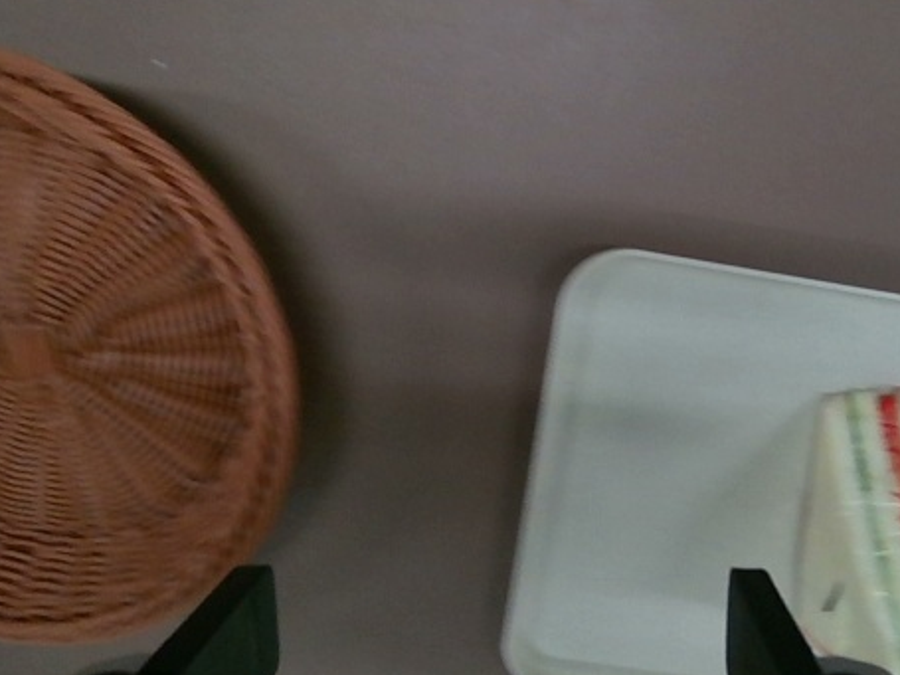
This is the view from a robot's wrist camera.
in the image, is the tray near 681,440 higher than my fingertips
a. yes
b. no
a
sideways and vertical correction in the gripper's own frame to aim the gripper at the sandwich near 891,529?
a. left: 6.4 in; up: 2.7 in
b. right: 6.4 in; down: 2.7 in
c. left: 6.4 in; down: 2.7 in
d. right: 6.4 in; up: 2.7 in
b
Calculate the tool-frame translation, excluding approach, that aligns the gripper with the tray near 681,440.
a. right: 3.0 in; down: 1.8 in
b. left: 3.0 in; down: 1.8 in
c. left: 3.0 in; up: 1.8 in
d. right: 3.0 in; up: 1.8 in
a
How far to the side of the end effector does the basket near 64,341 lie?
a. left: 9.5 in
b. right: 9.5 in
a
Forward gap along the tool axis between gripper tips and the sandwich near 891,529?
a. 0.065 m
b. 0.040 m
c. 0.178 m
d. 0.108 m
c
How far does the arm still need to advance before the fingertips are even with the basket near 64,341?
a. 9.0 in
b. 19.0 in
a
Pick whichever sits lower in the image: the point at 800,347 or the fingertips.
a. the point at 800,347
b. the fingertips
b
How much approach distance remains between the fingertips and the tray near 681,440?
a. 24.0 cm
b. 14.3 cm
a
